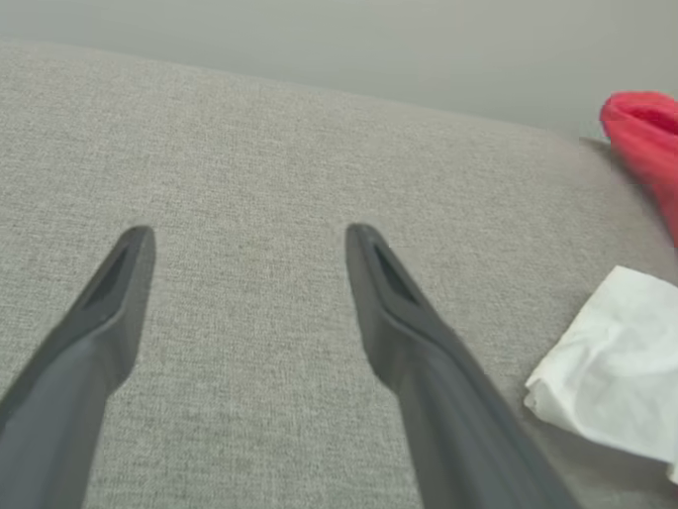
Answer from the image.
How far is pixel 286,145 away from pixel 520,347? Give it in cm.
16.8 centimetres
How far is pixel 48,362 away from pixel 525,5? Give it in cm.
67.3 centimetres
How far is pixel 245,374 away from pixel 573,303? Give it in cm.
17.6 centimetres
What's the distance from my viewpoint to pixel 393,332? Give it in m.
0.084 metres
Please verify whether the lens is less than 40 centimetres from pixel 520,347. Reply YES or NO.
YES
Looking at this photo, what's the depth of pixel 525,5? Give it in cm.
60.2 centimetres
